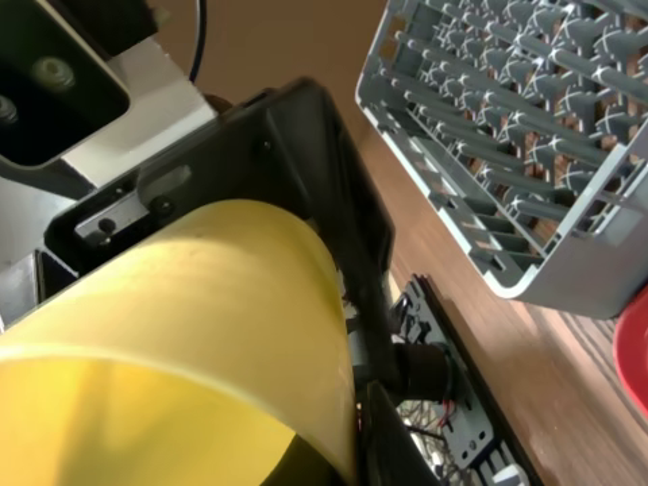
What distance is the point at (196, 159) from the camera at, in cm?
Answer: 14.5 cm
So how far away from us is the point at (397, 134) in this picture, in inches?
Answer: 22.3 in
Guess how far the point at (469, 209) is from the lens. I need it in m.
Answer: 0.432 m
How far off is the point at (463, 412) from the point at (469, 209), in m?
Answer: 0.209 m
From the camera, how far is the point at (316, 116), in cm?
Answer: 13.2 cm
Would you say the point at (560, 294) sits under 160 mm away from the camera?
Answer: no
